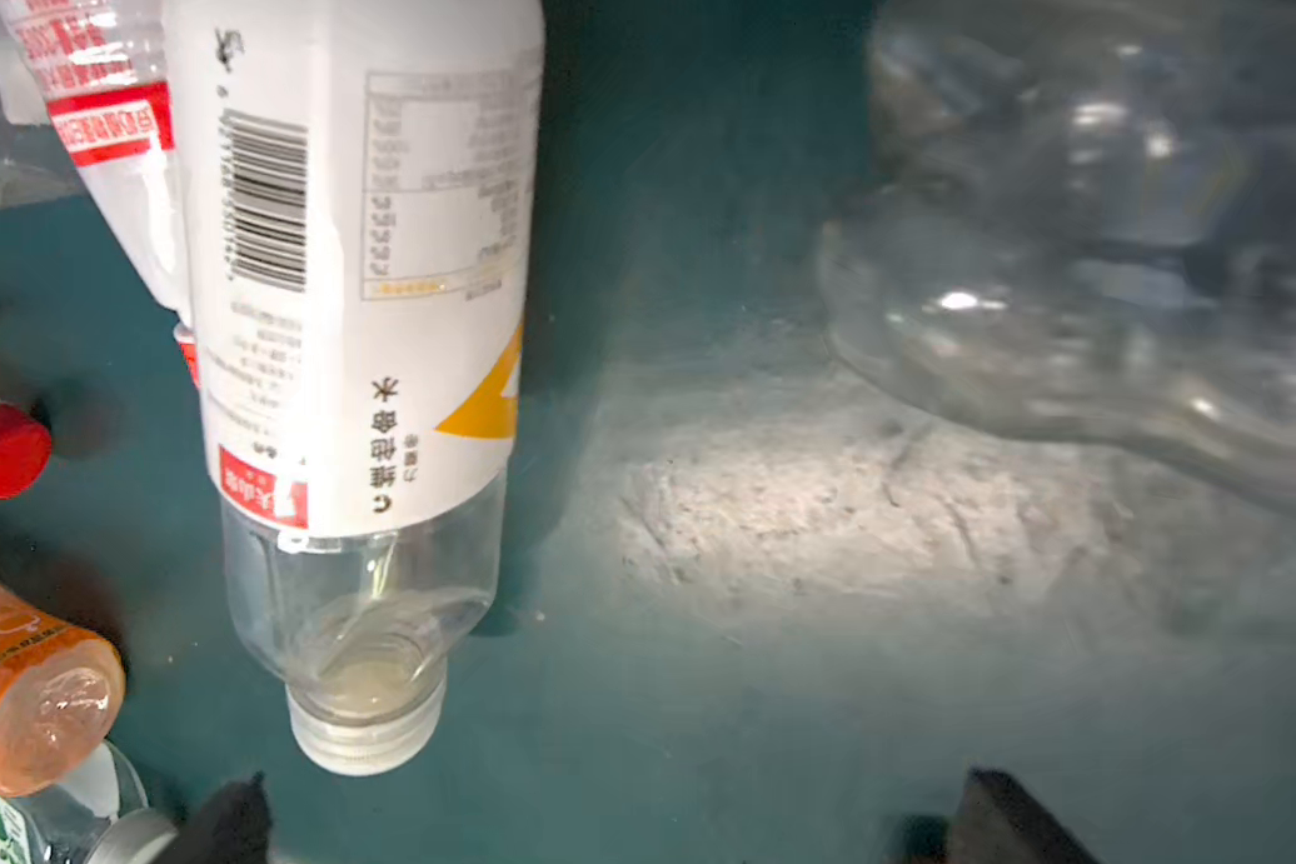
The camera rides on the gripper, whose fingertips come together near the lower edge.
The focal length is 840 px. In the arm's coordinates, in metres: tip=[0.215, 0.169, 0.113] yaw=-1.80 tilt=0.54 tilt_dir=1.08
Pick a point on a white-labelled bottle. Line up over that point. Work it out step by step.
White-labelled bottle: at (357, 239)
Spot straight below the gripper: (817, 457)
Offset right in the picture ≈ -0.067 m
Offset up in the picture ≈ 0.049 m
Picture right, in the arm's axes = (cos(yaw), sin(yaw)) = (cos(-1.80), sin(-1.80)) = (-0.227, -0.974)
Picture up, in the arm's axes = (-sin(yaw), cos(yaw)) = (0.974, -0.227)
Move = offset right * picture right + offset up * picture up = -0.067 * (-0.227, -0.974) + 0.049 * (0.974, -0.227) = (0.063, 0.054) m
New position = tip + move = (0.215, 0.169) + (0.063, 0.054) = (0.278, 0.223) m
Distance to move = sqrt(0.063^2 + 0.054^2) = 0.083 m
Lined up before the move (within 0.02 m)? 0.083 >= 0.02, so no
